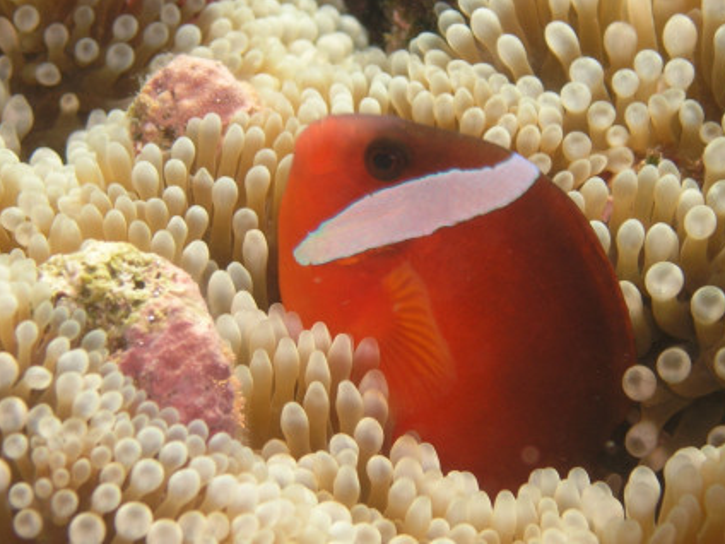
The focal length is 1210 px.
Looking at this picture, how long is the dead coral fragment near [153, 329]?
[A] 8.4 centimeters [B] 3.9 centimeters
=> B
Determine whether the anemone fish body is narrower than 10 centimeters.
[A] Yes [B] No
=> A
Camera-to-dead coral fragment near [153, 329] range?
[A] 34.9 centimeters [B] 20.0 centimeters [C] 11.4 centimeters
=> B
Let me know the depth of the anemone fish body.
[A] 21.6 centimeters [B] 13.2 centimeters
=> A
